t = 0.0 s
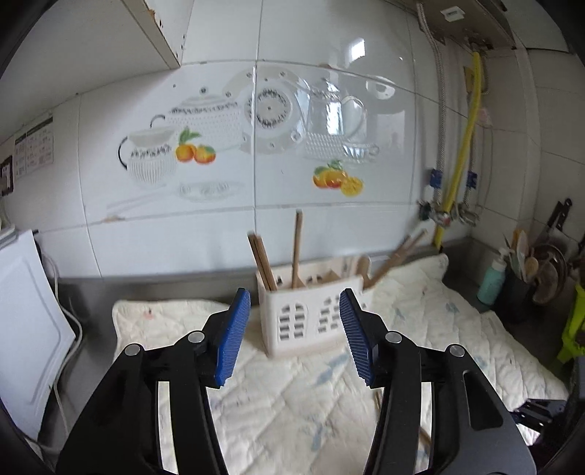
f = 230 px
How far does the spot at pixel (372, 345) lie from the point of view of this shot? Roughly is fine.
Approx. 7 cm
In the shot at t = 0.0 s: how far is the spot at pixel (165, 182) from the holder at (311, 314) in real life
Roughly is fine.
Approx. 30 cm
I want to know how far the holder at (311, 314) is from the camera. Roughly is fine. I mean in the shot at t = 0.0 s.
Approx. 31 cm
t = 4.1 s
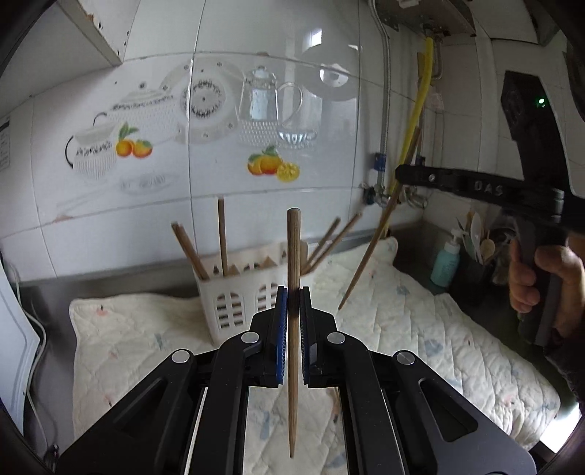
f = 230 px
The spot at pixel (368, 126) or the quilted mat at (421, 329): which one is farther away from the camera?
The spot at pixel (368, 126)
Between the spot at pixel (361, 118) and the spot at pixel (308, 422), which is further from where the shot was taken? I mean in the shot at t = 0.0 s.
The spot at pixel (361, 118)
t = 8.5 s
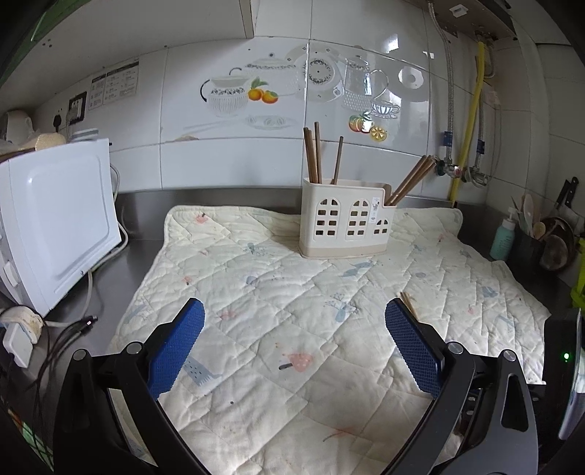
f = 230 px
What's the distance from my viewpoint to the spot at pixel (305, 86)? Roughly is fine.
Approx. 41 cm
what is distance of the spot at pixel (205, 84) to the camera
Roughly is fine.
Approx. 38 cm
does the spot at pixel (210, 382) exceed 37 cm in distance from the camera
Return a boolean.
False
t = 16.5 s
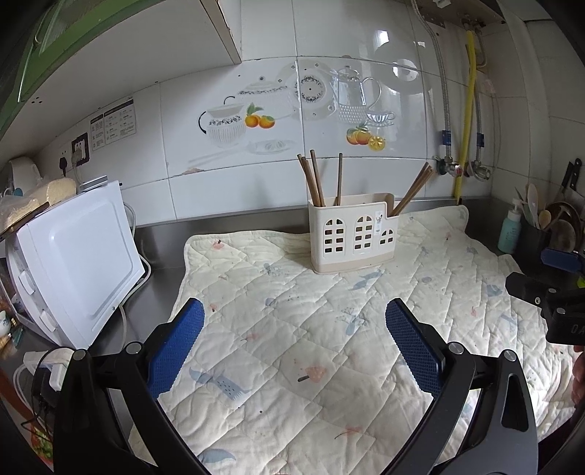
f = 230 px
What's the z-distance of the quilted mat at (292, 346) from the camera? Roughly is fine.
Approx. 29 cm
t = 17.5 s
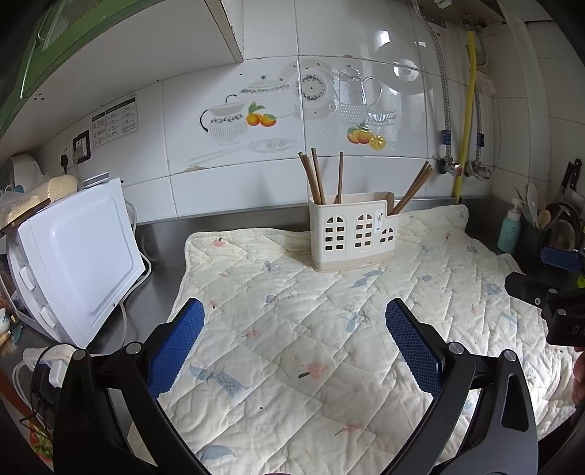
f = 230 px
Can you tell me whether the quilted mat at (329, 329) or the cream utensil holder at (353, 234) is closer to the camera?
The quilted mat
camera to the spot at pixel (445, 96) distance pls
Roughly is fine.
Approx. 40 cm
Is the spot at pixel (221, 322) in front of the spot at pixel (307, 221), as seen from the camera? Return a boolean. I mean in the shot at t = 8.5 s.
True
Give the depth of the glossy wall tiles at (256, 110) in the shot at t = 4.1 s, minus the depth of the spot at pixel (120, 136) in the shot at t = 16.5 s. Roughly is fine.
-7 cm
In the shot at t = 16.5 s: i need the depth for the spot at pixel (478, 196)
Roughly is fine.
Approx. 55 cm
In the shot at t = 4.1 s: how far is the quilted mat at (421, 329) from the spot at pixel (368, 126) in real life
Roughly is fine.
Approx. 44 cm
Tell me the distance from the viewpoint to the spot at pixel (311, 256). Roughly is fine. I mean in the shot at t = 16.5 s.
Approx. 47 cm
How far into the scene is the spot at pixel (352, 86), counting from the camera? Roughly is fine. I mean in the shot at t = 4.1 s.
Approx. 38 cm
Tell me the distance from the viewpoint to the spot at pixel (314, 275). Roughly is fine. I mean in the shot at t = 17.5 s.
Approx. 45 cm
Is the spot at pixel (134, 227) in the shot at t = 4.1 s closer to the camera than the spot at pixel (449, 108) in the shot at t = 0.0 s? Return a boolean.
True
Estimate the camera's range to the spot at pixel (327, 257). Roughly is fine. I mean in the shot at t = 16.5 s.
Approx. 45 cm
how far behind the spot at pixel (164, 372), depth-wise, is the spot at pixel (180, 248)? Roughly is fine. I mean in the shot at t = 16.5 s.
Approx. 46 cm
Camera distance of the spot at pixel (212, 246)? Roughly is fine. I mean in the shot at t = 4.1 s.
Approx. 39 cm
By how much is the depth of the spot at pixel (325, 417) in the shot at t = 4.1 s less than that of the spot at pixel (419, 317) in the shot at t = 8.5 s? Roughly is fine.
5 cm
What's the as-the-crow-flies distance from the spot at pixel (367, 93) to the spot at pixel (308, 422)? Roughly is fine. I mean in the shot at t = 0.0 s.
Approx. 54 cm
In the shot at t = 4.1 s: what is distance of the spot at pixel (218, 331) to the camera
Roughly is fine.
Approx. 31 cm
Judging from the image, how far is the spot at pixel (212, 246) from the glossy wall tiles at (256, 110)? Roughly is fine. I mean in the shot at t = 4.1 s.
Approx. 25 cm
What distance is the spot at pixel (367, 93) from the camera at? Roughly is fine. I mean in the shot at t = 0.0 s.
Approx. 34 cm
